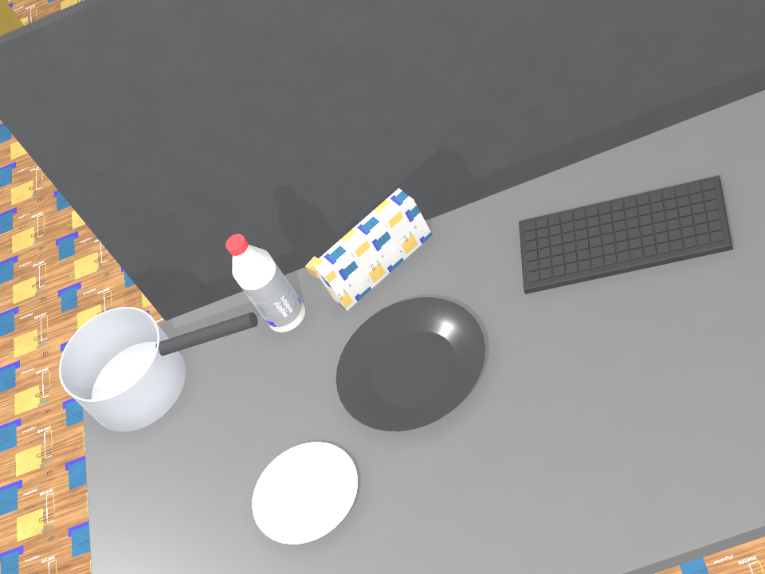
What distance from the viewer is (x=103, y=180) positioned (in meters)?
2.644

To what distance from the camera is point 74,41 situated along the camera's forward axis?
240.6cm

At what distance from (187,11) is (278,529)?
85.8 cm

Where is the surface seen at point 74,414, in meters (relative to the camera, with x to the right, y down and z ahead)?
(-0.701, 0.291, 3.409)

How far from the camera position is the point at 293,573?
6.702 feet

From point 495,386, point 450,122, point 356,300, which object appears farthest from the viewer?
point 450,122

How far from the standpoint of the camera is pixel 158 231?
2.763 meters

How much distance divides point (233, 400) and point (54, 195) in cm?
178.4

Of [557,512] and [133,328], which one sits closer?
[557,512]

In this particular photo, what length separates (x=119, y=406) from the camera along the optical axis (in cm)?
223.7

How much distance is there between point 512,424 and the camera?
205.8 centimetres

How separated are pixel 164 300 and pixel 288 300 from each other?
706 mm

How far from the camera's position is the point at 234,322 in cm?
218.4

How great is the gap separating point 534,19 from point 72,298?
1563 mm

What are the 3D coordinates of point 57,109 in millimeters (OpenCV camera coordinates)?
(-543, -296, 2505)

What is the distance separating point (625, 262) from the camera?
2.133 m

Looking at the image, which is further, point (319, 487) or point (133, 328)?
point (133, 328)
